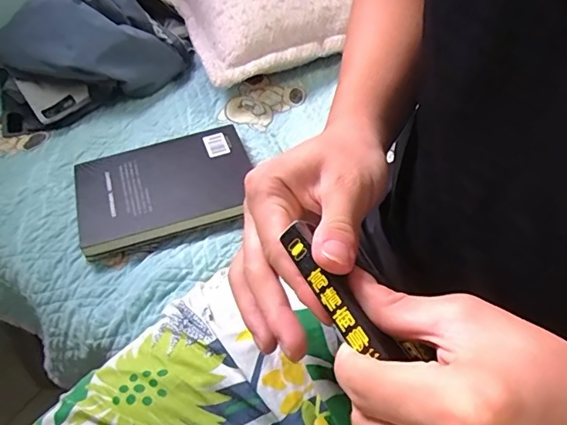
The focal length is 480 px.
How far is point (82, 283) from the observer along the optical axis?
0.519 metres

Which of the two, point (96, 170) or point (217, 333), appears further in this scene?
point (96, 170)

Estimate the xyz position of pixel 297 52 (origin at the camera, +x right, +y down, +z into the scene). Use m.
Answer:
(0.021, -0.239, 0.715)

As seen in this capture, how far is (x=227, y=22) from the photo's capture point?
0.689 m

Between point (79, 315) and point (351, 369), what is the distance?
0.396 meters

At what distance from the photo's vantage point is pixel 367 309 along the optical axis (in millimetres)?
217

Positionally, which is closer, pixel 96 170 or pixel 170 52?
pixel 96 170

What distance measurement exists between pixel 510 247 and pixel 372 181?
7.2cm

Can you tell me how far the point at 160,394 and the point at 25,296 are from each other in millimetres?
288

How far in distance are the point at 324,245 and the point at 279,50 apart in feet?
1.772

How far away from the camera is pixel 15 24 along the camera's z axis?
0.651m

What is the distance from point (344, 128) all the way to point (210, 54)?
0.472m

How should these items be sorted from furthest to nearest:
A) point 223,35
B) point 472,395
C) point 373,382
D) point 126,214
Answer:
1. point 223,35
2. point 126,214
3. point 373,382
4. point 472,395

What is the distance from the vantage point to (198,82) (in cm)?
77.0

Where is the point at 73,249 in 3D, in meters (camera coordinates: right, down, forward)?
(-0.241, 0.042, 0.546)

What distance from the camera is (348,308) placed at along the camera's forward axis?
0.718ft

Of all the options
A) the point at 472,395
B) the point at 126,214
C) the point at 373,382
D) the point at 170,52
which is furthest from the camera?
the point at 170,52

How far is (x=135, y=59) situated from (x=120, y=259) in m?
0.343

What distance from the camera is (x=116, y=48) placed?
0.689 m

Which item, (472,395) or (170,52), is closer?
(472,395)

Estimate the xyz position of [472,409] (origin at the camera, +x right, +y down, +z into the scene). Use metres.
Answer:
(0.056, 0.058, 0.145)

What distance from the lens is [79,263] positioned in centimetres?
53.4

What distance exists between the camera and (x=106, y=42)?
0.681 m
